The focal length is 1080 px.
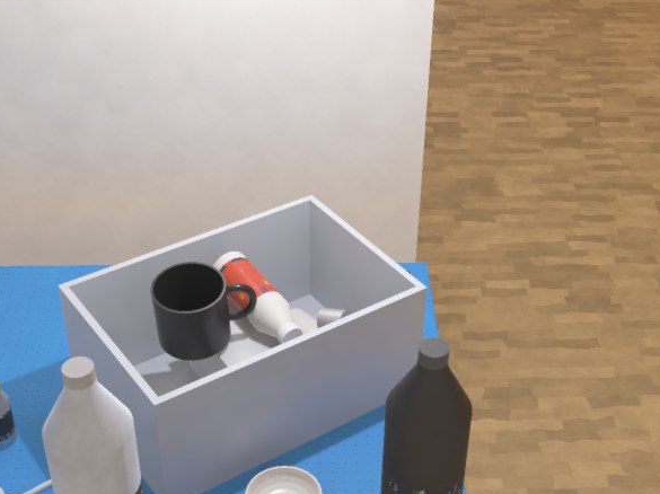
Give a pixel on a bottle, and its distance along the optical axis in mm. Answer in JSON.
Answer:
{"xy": [267, 303], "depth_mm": 1359}

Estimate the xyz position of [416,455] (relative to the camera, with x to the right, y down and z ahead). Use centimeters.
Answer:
(8.6, 20.7, 106.7)

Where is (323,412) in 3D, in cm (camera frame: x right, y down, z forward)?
(-0.9, 20.8, 135.3)

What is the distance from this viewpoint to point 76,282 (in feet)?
4.44

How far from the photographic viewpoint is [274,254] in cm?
152.7

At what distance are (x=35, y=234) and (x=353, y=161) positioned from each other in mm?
567

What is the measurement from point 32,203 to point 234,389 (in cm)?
76.3

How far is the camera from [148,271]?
1.41 meters

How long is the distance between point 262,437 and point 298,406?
5.7cm

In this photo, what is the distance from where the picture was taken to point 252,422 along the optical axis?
1.28 metres

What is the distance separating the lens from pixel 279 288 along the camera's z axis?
5.138ft

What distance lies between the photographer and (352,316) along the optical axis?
51.29 inches

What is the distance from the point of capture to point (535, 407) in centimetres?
238.7

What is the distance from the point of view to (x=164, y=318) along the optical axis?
1.30 m

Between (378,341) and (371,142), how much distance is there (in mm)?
532
